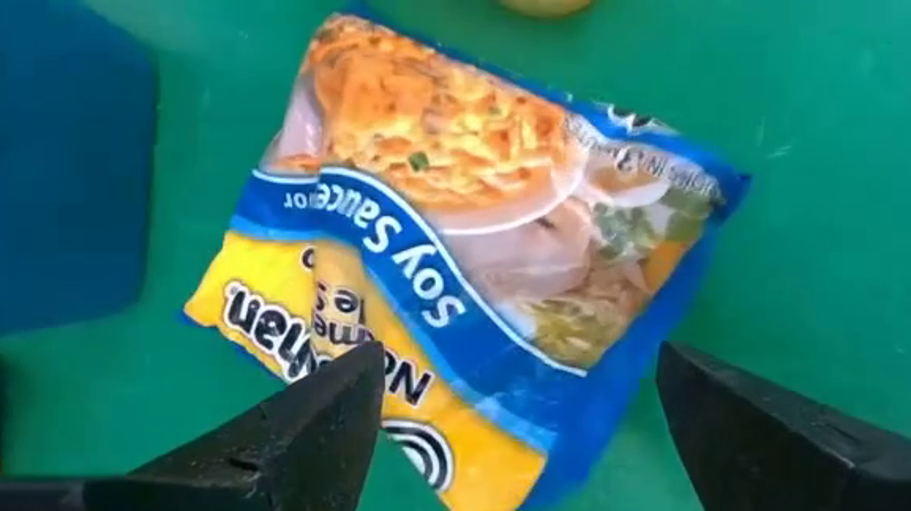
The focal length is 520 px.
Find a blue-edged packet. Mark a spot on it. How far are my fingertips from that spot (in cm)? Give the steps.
Where the fingertips would meet: pixel (534, 370), depth ≈ 10.9 cm
Blue-edged packet: pixel (455, 270), depth ≈ 12.0 cm
Ahead = object depth − fingertip depth = 12.0 − 10.9 = 1.1 cm
Right of the fingertips ≈ -1.7 cm
Down from the fingertips ≈ -2.1 cm
Straight-line distance = √(ahead² + right² + down²) = √(1.1² + (-1.7)² + (-2.1)²) = 2.9 cm
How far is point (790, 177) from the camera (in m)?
0.137
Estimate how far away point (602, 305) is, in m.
0.119
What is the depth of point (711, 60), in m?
0.144
